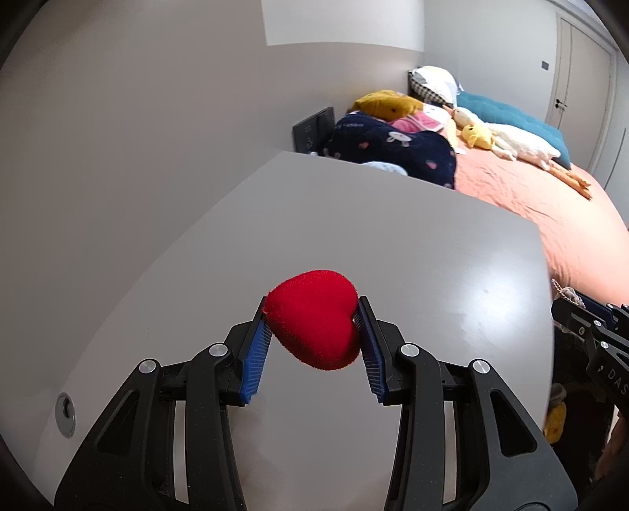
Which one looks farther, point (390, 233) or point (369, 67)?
point (369, 67)

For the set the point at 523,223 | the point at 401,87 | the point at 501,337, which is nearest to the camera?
the point at 501,337

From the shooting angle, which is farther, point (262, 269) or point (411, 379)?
point (262, 269)

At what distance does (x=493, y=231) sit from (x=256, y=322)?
320 mm

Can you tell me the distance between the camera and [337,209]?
0.31 metres

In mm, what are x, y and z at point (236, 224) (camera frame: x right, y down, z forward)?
(-106, -35, 310)

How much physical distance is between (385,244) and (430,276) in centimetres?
6.3

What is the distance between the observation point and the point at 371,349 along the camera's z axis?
8.2 cm

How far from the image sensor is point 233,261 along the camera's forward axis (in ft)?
0.88

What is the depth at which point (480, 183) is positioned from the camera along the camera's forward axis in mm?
814

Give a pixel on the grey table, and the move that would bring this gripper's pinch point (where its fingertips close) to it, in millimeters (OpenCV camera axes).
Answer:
[354, 219], offset (46, -73, 166)

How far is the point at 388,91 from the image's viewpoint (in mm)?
712

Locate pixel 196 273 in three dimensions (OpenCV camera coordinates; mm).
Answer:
(-140, 27, 258)

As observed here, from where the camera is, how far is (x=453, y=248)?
0.833 feet

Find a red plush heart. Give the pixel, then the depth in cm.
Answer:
(316,318), 9.5 cm

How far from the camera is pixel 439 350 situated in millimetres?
180

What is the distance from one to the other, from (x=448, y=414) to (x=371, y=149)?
0.46 metres

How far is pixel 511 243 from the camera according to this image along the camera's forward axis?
24.9 centimetres
